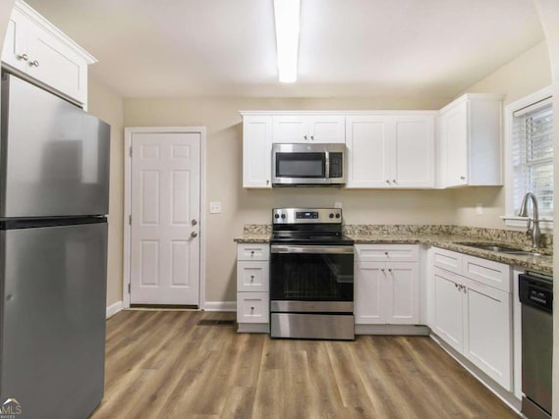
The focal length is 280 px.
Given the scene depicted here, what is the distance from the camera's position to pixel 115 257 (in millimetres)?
3184

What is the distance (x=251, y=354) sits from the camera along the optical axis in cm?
233

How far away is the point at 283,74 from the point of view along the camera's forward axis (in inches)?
100

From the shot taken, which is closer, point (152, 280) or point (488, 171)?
point (488, 171)

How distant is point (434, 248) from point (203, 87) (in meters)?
2.83

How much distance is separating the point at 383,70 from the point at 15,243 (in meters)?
2.95

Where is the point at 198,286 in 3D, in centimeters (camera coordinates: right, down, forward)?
(-95, 90, 331)

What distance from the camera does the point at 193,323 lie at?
294 cm

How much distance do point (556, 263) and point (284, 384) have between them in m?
1.66

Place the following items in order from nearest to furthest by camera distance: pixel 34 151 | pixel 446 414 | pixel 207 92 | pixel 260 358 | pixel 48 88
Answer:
pixel 34 151 < pixel 48 88 < pixel 446 414 < pixel 260 358 < pixel 207 92

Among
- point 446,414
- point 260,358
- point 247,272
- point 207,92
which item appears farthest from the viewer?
point 207,92

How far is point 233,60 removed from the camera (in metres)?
2.49

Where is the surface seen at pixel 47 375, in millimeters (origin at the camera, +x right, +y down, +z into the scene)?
(-986, 706, 1182)

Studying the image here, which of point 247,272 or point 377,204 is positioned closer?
point 247,272

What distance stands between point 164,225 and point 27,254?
2.29 metres

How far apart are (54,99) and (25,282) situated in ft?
2.52

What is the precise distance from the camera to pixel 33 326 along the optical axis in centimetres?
111

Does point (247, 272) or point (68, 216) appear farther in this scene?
point (247, 272)

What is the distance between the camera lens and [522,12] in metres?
1.89

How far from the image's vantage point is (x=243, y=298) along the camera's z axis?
2704 mm

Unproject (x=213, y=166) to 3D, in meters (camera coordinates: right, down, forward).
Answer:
(-0.79, -0.52, 3.36)

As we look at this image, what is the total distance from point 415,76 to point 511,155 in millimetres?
1134

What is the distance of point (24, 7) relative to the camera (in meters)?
1.22
